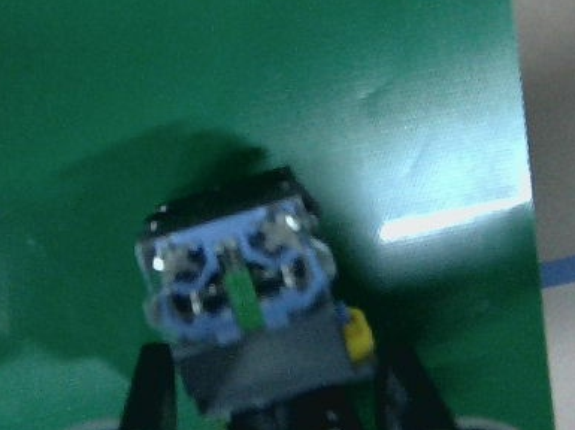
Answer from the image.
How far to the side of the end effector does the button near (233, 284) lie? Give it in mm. Should be 12 millimetres to the left.
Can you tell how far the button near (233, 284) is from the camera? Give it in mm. 130 millimetres, roughly.
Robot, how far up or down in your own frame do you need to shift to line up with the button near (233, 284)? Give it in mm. Roughly 31 millimetres up.
